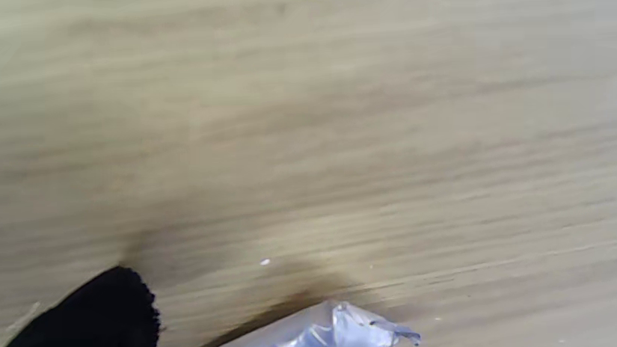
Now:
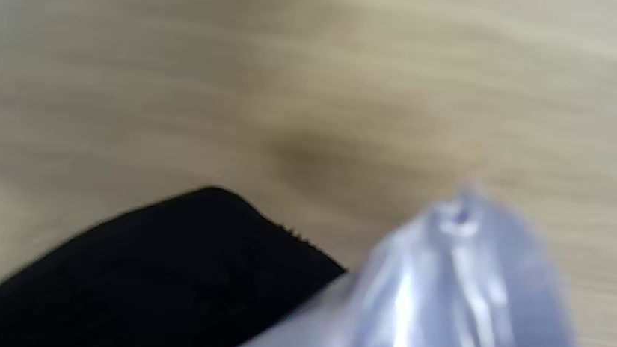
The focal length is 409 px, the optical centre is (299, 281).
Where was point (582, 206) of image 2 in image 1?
[301, 130]
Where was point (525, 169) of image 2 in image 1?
[226, 116]
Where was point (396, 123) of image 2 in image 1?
[91, 115]
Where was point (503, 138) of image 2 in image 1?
[183, 96]
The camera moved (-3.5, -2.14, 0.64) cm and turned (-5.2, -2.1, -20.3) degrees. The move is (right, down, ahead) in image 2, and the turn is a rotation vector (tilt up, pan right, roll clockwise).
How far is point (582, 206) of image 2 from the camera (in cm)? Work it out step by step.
Match in image 1: (301, 130)
Lens distortion: small
Without the rotation = (301, 130) rotated by (5.2, 2.1, 20.3) degrees = (377, 100)
Disparity in x = 377 − 582 = -205 px
Pixels from centre = 377 − 299 = 78 px
Depth = (focal length × move right − pixels from centre × move ahead) ÷ disparity = (409 × (-3.5) − 78 × 0.64) ÷ (-205) = (-1431.5 − 49.92) ÷ (-205) = -1481.42 ÷ (-205) = 7.2 cm
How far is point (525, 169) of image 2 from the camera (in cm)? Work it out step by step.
Match in image 1: (226, 116)
Lens distortion: small
Without the rotation = (226, 116) rotated by (5.2, 2.1, 20.3) degrees = (309, 59)
Disparity in x = 309 − 525 = -216 px
Pixels from centre = 309 − 299 = 10 px
Depth = (focal length × move right − pixels from centre × move ahead) ÷ disparity = (409 × (-3.5) − 10 × 0.64) ÷ (-216) = (-1431.5 − 6.4) ÷ (-216) = -1437.9 ÷ (-216) = 6.7 cm
